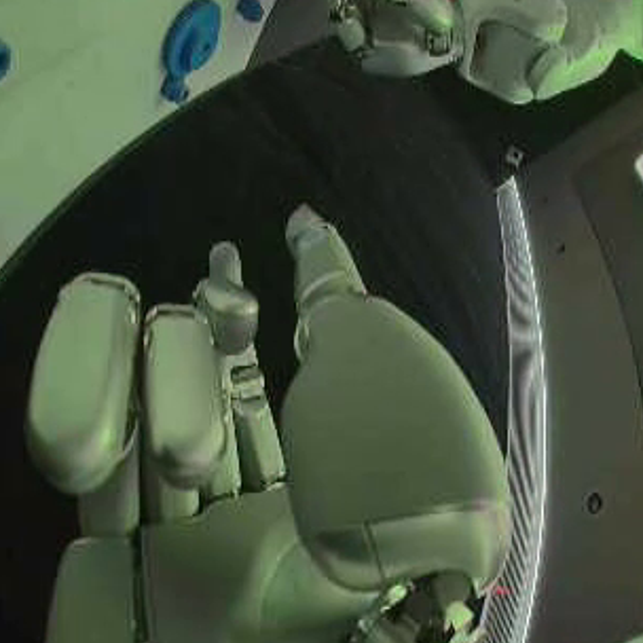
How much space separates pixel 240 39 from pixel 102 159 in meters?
0.191

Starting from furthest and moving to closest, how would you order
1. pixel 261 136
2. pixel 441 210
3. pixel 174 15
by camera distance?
pixel 441 210, pixel 261 136, pixel 174 15

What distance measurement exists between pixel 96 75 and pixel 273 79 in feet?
3.190

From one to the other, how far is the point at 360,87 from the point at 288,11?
1172 mm

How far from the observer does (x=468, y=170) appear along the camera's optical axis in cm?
197.9

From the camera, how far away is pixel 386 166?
117.9 cm

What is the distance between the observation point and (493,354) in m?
1.428

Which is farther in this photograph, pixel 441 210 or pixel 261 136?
pixel 441 210

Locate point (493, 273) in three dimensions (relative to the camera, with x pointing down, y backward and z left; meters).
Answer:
(-0.250, -1.712, -1.153)

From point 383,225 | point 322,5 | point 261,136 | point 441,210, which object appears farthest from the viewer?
point 441,210

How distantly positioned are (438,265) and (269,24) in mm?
1125

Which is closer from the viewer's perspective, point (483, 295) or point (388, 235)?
point (388, 235)

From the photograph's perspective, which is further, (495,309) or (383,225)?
(495,309)

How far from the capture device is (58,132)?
4.54 inches

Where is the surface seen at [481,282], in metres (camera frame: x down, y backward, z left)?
(-0.180, -1.522, -0.933)

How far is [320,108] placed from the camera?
1.006 m

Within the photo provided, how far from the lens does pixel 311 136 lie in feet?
3.047

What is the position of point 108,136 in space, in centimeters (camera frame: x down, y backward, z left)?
(-12.3, -17.1, 17.0)

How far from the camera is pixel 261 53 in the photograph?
1.092 ft

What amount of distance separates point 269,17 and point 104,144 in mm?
240

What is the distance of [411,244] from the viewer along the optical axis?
1132 mm

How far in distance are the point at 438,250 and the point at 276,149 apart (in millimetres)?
844

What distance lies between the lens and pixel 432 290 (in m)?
1.149
